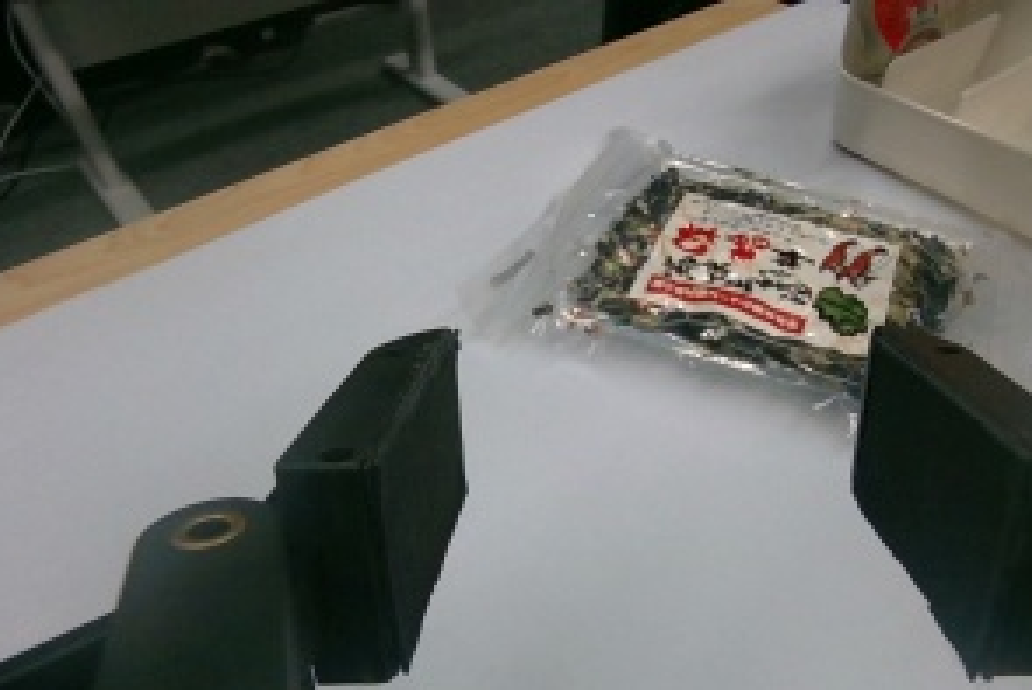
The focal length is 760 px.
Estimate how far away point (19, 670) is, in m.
0.063
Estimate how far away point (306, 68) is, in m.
1.972
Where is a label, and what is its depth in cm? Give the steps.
Location: (788, 274)
Opposite edges: (657, 244), (887, 303)
Size in the image = sqrt((887 - 657)^2 + (303 - 244)^2) = 237 px
Real size: about 11.8 cm
Depth = focal length * real size / size in the image = 760 * 11.8 / 237 = 37.8 cm
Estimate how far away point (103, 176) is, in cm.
151.4
